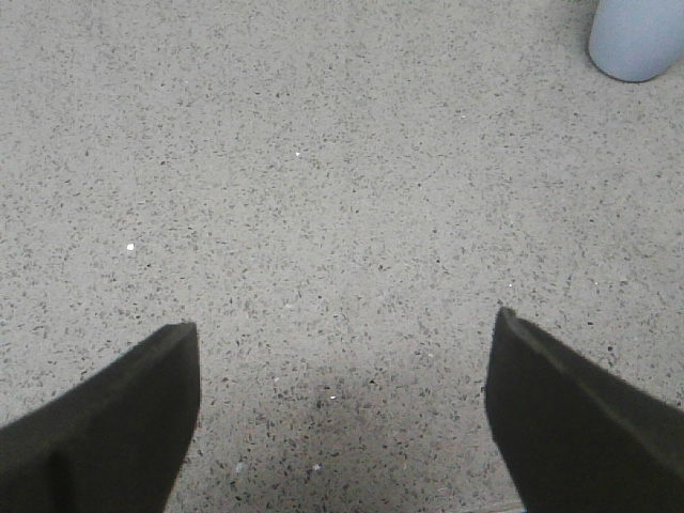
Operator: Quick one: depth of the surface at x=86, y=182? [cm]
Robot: about 32.4cm
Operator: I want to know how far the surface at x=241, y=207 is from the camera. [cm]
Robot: about 31.7cm
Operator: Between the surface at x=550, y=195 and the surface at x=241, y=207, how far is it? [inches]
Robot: about 7.5in
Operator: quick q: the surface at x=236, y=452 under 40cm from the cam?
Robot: yes
